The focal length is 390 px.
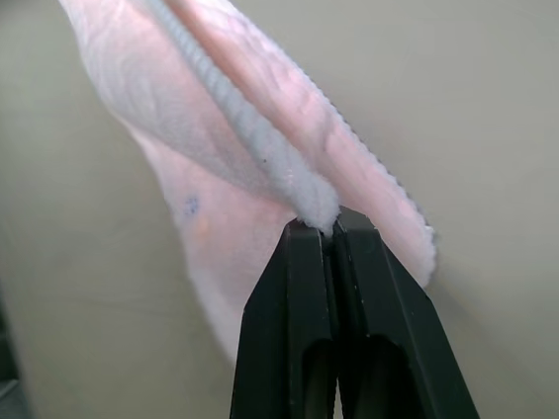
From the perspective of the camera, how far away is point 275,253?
7.4 cm

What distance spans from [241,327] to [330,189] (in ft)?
0.13

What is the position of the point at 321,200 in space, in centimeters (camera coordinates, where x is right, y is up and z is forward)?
(0.9, 0.2, 8.4)

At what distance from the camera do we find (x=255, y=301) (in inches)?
2.62

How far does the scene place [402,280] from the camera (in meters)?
0.07

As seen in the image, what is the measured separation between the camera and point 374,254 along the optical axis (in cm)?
7.0

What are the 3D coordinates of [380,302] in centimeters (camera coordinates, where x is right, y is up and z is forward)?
(1.6, -1.5, 6.2)

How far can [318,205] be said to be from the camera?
0.274 ft

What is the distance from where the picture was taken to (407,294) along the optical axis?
0.07 m

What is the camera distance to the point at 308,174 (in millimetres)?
93

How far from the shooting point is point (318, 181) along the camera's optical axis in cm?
9.1

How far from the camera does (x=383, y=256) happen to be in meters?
0.07

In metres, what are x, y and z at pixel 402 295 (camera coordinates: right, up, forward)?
(0.020, -0.014, 0.065)
